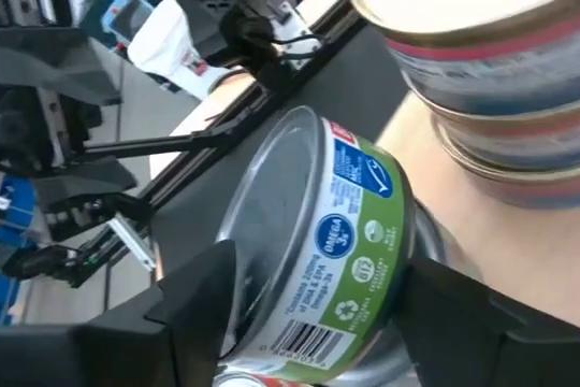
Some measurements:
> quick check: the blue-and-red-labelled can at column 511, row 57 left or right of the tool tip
Easy: right.
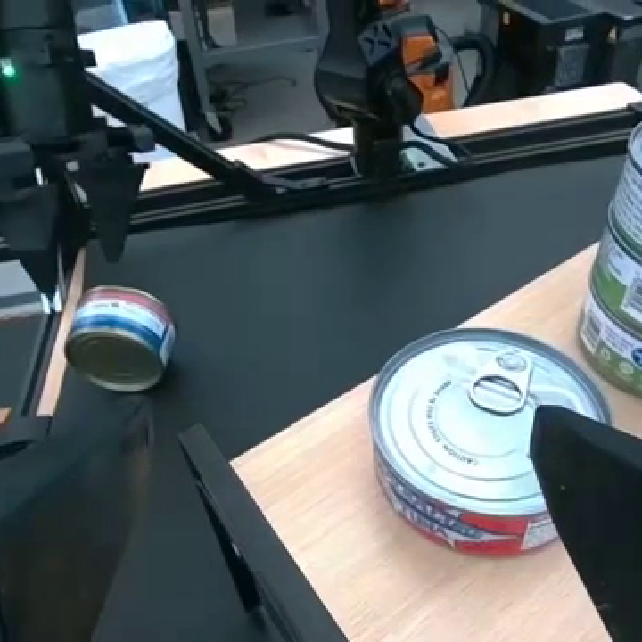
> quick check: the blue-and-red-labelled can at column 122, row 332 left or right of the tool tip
Easy: left.
